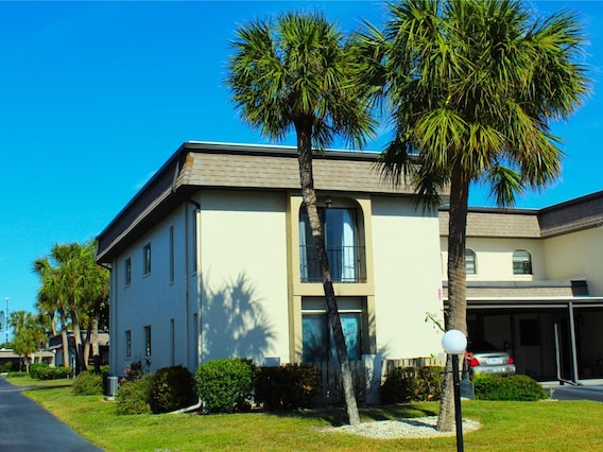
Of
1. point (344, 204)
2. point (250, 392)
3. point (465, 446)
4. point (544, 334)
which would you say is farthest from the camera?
point (544, 334)

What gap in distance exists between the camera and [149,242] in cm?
2413

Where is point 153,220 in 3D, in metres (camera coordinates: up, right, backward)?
(0.18, -4.59, -22.41)

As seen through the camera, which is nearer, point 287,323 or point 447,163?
point 447,163

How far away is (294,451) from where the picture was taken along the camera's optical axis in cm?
1137

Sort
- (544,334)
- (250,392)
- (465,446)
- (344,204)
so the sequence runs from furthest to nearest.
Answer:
1. (544,334)
2. (344,204)
3. (250,392)
4. (465,446)

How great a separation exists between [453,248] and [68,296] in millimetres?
29253

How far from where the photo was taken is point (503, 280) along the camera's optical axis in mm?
29120

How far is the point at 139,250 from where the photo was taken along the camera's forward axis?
2570 centimetres

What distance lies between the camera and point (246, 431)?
44.1 feet

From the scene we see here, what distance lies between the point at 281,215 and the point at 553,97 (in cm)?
806

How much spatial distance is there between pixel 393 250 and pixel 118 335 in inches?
555

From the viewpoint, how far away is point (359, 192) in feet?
63.4

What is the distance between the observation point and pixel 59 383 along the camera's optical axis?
132 feet

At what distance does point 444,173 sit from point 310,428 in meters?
5.33

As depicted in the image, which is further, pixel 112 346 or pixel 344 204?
pixel 112 346

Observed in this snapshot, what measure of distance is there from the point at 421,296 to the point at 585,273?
35.4 feet

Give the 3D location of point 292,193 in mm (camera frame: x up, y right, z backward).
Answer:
(834, -233, -18671)

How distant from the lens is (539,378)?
27393mm

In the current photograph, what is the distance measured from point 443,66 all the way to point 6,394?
2689cm

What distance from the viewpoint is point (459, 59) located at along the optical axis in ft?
40.2

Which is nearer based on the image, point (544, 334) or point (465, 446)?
point (465, 446)

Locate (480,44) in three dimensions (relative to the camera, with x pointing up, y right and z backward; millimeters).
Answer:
(3095, 3040, -12348)
